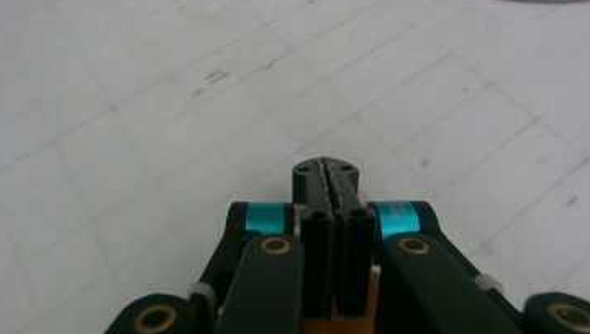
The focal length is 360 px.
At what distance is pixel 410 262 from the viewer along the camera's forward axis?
6.3cm

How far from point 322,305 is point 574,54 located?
138 mm

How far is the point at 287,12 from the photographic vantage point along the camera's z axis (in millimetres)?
155

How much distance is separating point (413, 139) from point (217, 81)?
76 millimetres

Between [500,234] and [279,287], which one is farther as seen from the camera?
[500,234]

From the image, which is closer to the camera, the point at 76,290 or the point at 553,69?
the point at 76,290

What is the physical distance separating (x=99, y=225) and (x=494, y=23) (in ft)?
0.547

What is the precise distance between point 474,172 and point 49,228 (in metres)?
0.139

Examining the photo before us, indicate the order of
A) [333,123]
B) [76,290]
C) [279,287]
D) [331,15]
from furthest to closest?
[331,15] > [333,123] > [76,290] > [279,287]

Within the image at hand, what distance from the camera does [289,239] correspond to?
6.9 cm

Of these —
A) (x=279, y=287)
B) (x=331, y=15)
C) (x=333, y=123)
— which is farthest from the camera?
(x=331, y=15)

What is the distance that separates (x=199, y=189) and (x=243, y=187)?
1.5cm

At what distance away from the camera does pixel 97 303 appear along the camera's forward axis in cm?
10.2

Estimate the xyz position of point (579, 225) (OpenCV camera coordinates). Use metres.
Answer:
(0.085, 0.017, 0.107)

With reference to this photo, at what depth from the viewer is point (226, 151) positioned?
0.406 feet

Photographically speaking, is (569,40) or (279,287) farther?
(569,40)

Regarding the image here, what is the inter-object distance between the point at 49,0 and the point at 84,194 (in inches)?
4.33

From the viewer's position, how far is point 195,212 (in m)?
0.114

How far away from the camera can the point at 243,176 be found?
0.119 metres

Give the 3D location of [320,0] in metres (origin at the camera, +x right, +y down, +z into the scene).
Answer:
(0.011, -0.073, 0.157)

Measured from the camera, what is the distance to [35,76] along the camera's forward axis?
14.4cm

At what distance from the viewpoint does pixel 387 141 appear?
4.84 inches

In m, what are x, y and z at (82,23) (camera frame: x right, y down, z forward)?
(-0.095, -0.064, 0.158)
